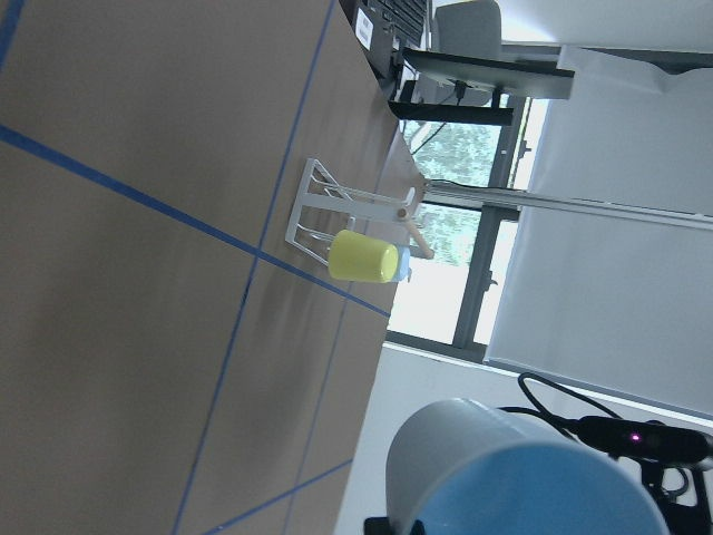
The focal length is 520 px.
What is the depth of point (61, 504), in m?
0.509
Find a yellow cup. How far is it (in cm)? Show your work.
Pixel: (360, 259)
Edges: (356, 281), (369, 236)
Apparent size = sqrt((369 - 356)^2 + (281 - 236)^2) = 47 px
Physical size ≈ 7.5 cm
Depth = focal length * physical size / apparent size = 520 * 7.5 / 47 = 83.0 cm
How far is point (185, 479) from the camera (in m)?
0.737
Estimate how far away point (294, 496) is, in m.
1.260
